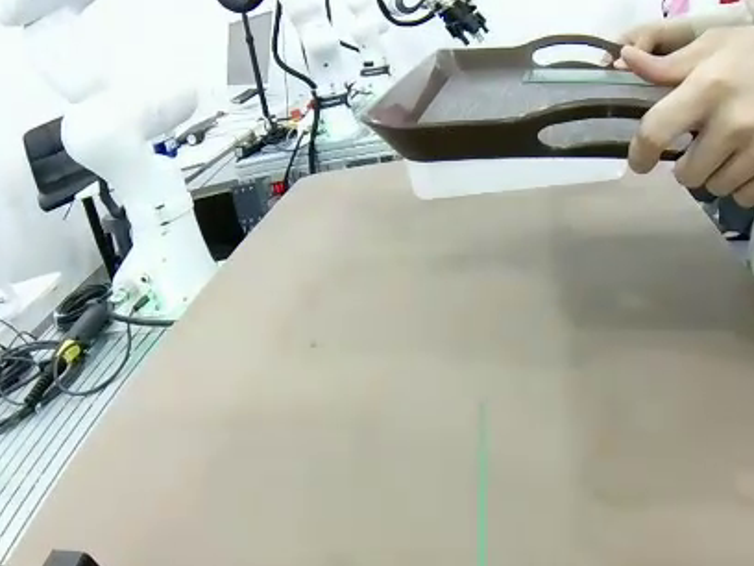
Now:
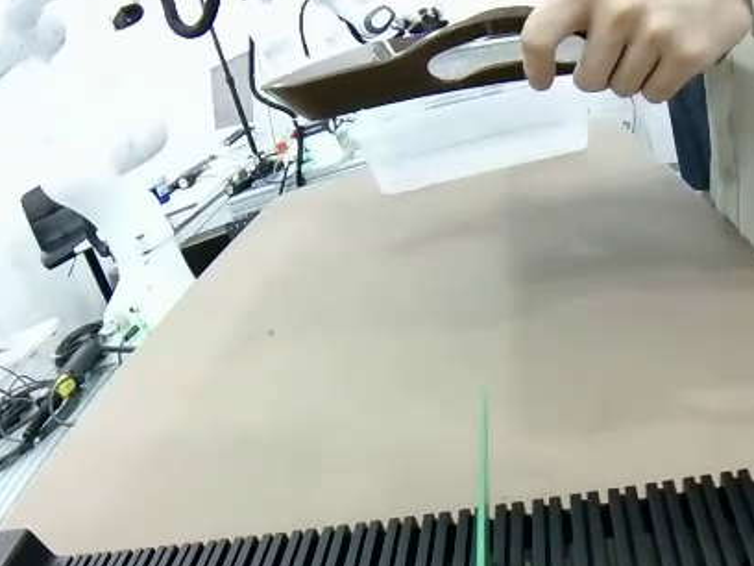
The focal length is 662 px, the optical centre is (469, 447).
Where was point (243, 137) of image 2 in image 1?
[254, 97]
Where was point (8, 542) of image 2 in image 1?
[66, 565]
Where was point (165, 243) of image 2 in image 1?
[184, 215]
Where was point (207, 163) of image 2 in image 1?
[216, 120]
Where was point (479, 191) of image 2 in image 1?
[516, 210]
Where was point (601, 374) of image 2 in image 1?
[651, 449]
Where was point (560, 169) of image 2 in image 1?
[597, 197]
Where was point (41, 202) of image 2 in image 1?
[45, 142]
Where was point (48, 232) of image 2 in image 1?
[48, 172]
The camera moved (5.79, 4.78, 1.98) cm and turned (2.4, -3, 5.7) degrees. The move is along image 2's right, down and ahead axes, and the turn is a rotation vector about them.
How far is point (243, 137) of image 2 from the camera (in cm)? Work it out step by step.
Same point in image 1: (254, 97)
Lens distortion: too large to triangulate
Estimated depth ≈ 269.5 cm
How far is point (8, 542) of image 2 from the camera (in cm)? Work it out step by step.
Same point in image 1: (66, 565)
Lens distortion: too large to triangulate
Estimated depth ≈ 30.6 cm
